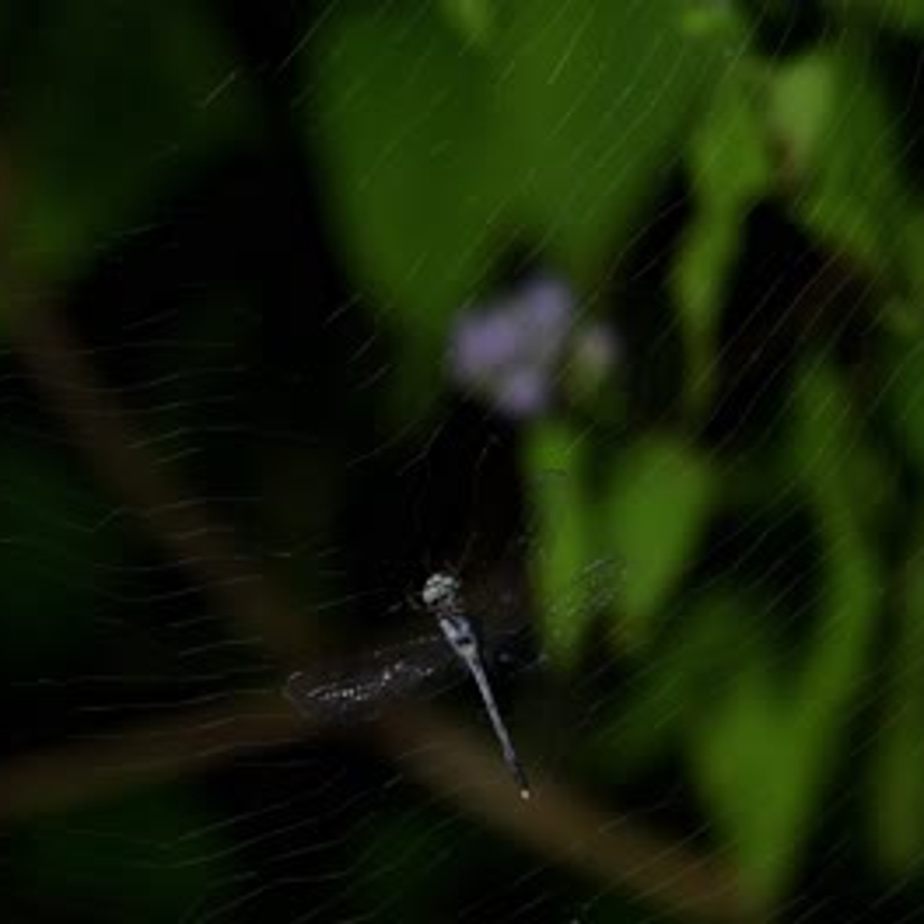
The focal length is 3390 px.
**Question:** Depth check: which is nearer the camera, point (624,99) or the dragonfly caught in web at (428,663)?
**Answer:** point (624,99)

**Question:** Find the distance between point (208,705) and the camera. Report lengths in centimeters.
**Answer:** ~57.1 centimetres

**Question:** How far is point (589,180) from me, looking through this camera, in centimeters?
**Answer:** ~51.7 centimetres

